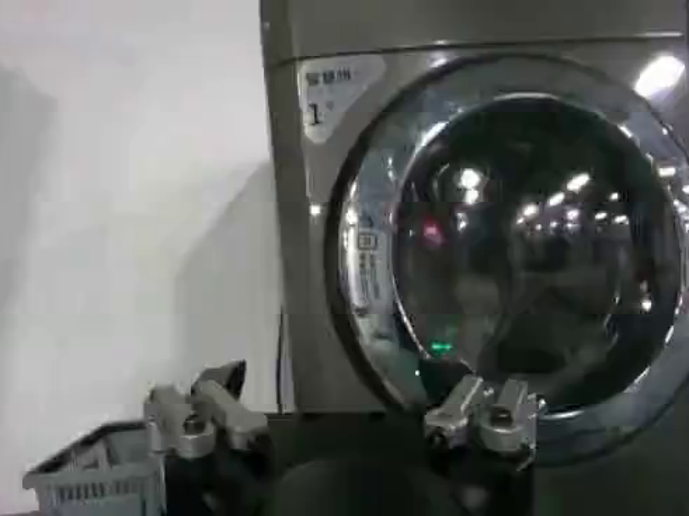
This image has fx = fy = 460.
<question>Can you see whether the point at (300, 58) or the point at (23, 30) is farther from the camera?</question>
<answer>The point at (23, 30)</answer>
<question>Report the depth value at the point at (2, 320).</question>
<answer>1.29 metres</answer>
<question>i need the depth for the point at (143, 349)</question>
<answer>1.33 metres</answer>
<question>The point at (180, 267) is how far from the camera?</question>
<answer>1.36 metres</answer>
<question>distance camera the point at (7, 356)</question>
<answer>1.28 metres</answer>
